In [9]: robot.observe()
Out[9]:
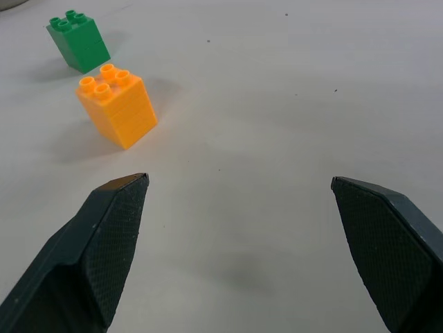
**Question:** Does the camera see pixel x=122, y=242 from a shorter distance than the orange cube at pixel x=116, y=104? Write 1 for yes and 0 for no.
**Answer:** 1

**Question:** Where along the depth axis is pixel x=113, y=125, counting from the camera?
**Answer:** Approx. 16.5 cm

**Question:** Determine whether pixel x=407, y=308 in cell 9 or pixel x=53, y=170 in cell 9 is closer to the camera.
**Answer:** Pixel x=407, y=308 in cell 9

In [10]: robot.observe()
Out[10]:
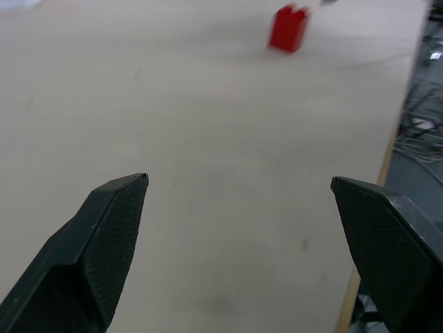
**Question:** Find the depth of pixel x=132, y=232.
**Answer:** Approx. 8.3 cm

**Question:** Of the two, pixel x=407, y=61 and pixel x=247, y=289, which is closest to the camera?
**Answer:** Pixel x=247, y=289

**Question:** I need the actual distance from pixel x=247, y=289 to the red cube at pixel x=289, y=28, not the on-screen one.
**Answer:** Approx. 29.4 cm

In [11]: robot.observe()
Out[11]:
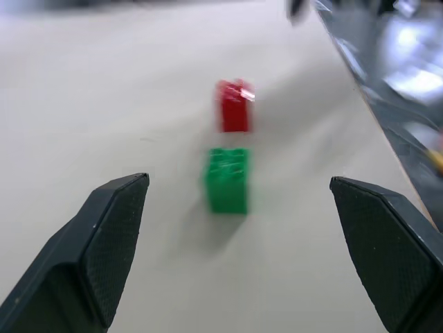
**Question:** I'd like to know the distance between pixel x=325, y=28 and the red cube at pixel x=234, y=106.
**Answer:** Approx. 30.3 cm

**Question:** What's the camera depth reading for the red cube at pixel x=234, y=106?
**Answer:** Approx. 26.2 cm

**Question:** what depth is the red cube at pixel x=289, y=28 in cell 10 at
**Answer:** Approx. 31.0 cm

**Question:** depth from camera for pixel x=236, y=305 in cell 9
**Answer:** Approx. 10.6 cm

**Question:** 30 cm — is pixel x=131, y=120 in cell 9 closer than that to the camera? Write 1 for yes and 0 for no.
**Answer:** 1

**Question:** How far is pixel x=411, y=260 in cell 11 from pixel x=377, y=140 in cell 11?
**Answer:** Approx. 21.8 cm

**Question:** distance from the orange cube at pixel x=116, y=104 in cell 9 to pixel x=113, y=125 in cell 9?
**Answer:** Approx. 1.3 cm

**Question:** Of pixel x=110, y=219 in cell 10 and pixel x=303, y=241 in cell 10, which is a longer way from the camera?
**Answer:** Pixel x=303, y=241 in cell 10

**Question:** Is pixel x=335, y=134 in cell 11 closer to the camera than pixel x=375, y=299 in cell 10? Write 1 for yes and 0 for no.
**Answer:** 0

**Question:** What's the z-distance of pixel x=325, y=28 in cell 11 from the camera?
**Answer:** Approx. 45.1 cm

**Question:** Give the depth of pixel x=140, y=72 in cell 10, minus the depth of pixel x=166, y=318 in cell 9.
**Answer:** 15.3 cm

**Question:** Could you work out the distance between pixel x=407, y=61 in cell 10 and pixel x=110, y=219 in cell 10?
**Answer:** Approx. 39.3 cm

